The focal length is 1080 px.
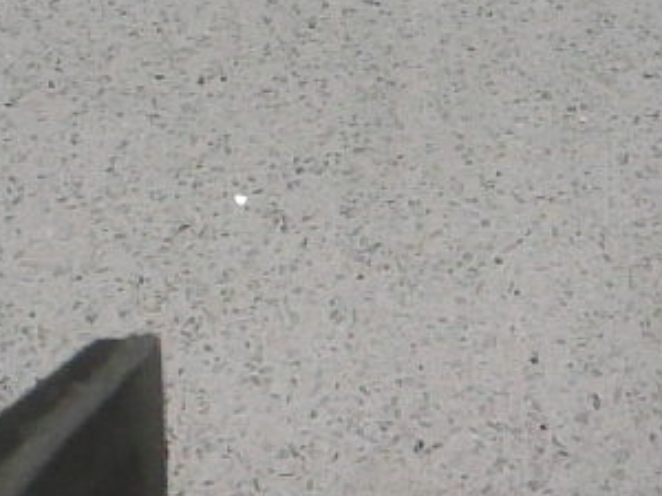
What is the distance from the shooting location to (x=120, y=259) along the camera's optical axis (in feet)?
1.054

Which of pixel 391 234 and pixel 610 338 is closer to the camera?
pixel 610 338

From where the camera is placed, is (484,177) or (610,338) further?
(484,177)

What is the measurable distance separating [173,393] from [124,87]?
0.112m

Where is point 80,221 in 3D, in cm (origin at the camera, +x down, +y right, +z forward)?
(-0.8, -7.3, 32.9)

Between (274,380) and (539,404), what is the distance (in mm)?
72

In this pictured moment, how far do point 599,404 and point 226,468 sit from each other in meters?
0.100

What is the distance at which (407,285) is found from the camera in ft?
1.032

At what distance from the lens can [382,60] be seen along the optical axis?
363 millimetres

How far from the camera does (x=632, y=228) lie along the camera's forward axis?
32.4 cm

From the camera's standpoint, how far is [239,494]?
0.282m

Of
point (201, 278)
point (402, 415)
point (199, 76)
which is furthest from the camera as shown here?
point (199, 76)

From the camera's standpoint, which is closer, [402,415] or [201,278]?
[402,415]

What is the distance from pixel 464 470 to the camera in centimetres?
28.4

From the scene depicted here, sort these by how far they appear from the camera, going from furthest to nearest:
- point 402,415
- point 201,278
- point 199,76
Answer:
point 199,76, point 201,278, point 402,415

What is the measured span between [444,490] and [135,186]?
131 mm

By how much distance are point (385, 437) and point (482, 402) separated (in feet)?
0.092

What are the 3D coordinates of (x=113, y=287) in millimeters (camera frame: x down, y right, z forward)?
(11, -61, 316)

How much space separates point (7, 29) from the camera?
0.372 metres

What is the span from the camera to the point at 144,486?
110 mm

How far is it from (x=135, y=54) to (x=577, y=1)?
0.512 ft

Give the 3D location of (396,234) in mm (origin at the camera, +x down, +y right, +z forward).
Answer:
(-4, 19, 324)

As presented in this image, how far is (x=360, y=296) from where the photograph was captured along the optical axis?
0.313m
